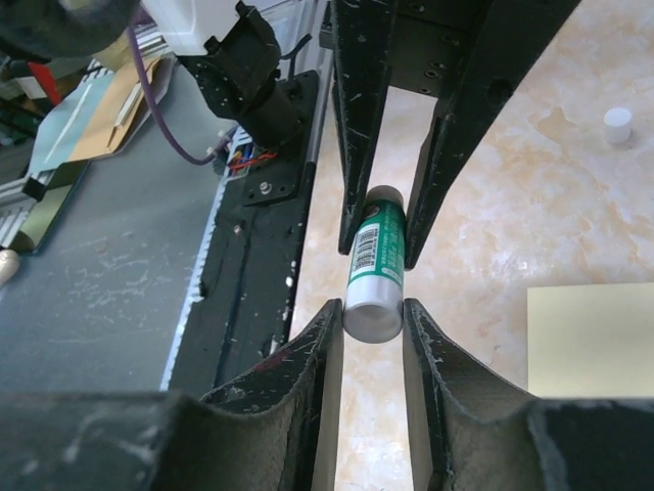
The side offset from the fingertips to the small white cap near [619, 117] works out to 18.5 cm to the right.
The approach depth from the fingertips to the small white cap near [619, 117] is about 21.6 cm.
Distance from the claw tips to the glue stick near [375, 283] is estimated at 1.3 cm.
